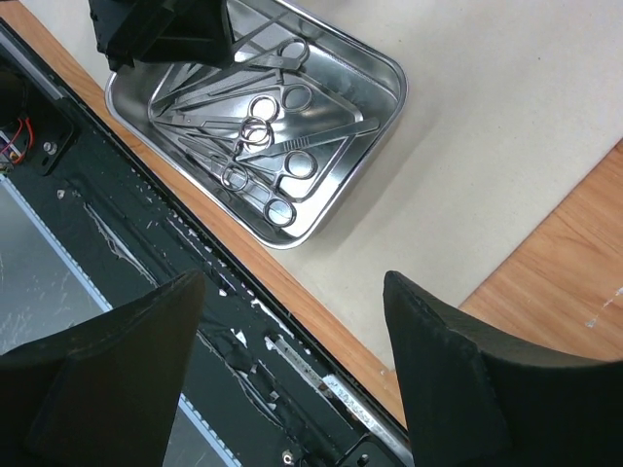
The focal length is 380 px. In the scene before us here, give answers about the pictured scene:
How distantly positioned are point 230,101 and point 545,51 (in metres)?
0.254

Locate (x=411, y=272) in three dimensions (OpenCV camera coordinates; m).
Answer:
(0.078, 0.032, 0.289)

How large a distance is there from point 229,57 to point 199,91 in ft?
0.342

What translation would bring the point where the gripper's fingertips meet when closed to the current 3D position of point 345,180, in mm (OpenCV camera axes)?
(32, -55, 115)

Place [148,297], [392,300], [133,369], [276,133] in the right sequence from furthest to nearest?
1. [276,133]
2. [392,300]
3. [148,297]
4. [133,369]

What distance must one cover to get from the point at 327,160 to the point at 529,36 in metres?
0.171

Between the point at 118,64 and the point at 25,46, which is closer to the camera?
the point at 118,64

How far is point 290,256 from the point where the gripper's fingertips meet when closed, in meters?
0.171

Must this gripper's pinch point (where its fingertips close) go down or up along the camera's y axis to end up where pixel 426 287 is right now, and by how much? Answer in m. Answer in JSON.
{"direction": "down", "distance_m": 0.023}

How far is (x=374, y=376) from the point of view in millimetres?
295

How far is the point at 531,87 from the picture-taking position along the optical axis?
10.59 inches

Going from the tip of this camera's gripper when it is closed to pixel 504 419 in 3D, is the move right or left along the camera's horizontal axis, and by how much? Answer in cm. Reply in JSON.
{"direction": "right", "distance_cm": 3.8}

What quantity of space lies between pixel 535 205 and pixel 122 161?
1.239 feet

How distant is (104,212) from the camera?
0.389 meters

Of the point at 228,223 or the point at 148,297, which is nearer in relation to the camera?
the point at 148,297

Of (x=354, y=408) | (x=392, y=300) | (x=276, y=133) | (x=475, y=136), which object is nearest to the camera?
(x=392, y=300)

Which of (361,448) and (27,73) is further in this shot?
(27,73)

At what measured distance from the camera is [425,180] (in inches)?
11.38

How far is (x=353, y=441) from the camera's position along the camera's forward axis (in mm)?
299

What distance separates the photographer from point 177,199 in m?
0.366

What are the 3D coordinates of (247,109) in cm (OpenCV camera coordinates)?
(-5.5, -10.9, 33.9)

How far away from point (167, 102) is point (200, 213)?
116 millimetres

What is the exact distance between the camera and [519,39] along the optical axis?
0.273m

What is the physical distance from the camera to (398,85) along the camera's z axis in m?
0.275

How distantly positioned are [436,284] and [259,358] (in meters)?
0.162

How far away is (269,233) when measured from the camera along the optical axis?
0.302 metres

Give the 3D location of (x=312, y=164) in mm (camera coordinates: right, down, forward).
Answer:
(4, -55, 317)
